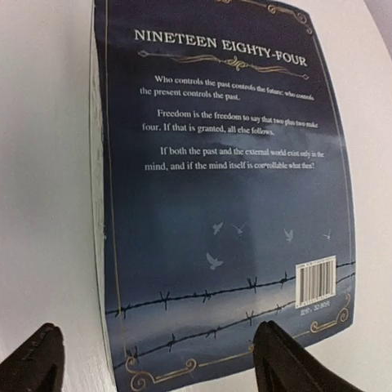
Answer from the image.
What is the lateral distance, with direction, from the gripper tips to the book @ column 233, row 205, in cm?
Maybe 3.0 centimetres to the right.
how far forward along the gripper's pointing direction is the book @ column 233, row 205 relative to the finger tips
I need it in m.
0.047 metres along the approach axis.
